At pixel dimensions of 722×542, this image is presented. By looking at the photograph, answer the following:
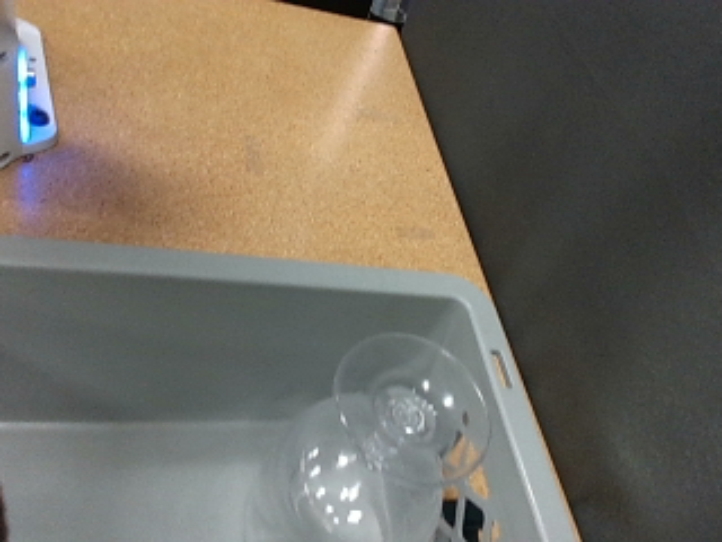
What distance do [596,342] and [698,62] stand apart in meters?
0.189

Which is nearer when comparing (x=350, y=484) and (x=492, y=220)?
(x=350, y=484)

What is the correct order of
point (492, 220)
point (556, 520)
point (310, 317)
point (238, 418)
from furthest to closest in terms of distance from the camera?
1. point (492, 220)
2. point (238, 418)
3. point (310, 317)
4. point (556, 520)

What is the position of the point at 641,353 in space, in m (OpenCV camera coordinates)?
(0.171, 0.053, 0.440)

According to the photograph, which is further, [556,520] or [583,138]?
[583,138]

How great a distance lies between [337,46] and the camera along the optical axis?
781mm

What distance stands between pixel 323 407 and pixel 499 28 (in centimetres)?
43.8

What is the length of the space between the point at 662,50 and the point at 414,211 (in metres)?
0.262

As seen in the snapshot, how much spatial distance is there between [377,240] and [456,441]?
342 millimetres

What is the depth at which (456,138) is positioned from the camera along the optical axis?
691 millimetres

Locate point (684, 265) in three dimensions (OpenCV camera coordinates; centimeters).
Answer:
(18.5, -0.3, 41.3)

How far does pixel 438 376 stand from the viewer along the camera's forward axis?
0.293 metres

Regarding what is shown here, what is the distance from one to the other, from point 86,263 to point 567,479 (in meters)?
0.367

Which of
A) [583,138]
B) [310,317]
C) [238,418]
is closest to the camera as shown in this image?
[310,317]

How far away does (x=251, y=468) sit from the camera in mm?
379

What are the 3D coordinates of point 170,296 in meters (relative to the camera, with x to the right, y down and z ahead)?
(-0.091, 0.012, 0.310)

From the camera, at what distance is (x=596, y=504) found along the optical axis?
1.544 feet

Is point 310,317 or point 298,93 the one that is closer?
point 310,317

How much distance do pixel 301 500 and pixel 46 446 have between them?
143 millimetres

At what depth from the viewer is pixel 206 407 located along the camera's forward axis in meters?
0.379

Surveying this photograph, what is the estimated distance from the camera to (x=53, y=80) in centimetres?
59.5

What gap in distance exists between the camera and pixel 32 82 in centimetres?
55.7

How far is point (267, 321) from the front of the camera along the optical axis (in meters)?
0.335
